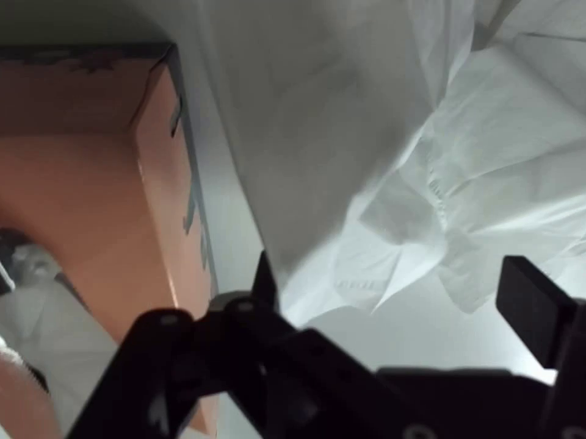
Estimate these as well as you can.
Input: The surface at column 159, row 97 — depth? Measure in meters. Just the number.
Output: 0.201
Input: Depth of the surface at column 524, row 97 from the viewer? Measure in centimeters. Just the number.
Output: 28.0
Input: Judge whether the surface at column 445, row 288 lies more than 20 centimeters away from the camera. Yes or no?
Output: yes
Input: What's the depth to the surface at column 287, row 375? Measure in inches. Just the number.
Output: 3.6
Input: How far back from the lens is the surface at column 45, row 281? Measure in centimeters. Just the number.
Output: 18.1
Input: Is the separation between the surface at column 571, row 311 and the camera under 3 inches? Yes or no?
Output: no
